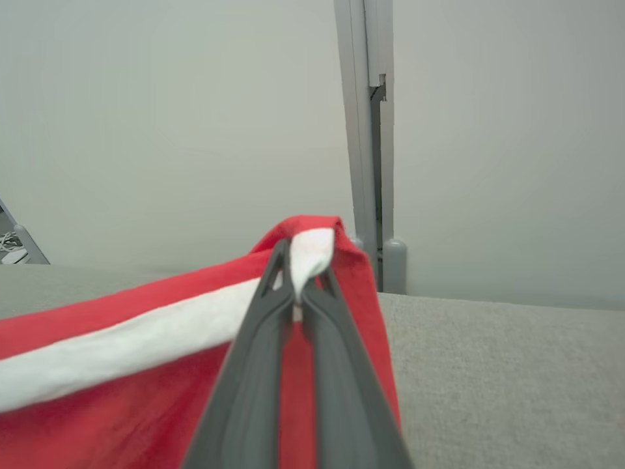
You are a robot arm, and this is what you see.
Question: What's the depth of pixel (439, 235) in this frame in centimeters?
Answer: about 51.1 cm

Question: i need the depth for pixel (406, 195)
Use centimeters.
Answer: about 48.9 cm

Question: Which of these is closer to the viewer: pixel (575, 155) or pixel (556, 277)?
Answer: pixel (575, 155)

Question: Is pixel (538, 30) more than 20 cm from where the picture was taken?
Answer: yep

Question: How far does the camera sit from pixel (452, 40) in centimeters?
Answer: about 36.4 cm

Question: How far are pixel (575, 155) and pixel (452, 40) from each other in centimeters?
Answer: about 20.8 cm

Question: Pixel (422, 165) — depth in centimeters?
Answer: about 45.6 cm

